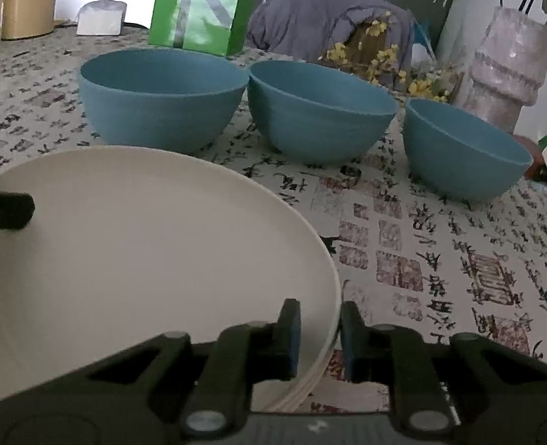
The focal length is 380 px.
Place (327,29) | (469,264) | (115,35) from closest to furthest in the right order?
1. (469,264)
2. (115,35)
3. (327,29)

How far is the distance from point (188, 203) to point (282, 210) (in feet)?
0.196

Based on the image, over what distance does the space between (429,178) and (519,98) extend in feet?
1.160

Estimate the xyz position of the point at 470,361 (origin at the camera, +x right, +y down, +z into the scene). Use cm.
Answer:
(4.2, 3.0, 7.0)

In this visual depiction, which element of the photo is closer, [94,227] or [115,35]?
[94,227]

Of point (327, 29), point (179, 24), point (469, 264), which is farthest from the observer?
point (327, 29)

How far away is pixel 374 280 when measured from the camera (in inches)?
9.82

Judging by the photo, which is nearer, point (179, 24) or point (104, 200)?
point (104, 200)

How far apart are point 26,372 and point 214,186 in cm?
14.7

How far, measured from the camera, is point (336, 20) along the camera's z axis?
1.194m

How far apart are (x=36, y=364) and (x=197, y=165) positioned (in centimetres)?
14.4

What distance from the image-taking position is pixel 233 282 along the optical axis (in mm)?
197

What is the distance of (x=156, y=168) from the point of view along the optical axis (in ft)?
0.742

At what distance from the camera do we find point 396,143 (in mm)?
473

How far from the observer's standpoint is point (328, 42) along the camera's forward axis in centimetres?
121.7

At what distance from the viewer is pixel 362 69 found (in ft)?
2.095

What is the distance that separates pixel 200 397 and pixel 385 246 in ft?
0.790

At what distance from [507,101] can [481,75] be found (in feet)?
0.213

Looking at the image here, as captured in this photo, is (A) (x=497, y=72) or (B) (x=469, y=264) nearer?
(B) (x=469, y=264)

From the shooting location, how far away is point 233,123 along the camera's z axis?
1.355 ft

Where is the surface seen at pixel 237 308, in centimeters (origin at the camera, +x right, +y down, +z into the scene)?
(-1.8, 4.3, 18.6)

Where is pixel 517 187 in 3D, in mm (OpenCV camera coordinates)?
(340, -49, 452)

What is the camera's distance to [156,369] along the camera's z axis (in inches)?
2.86
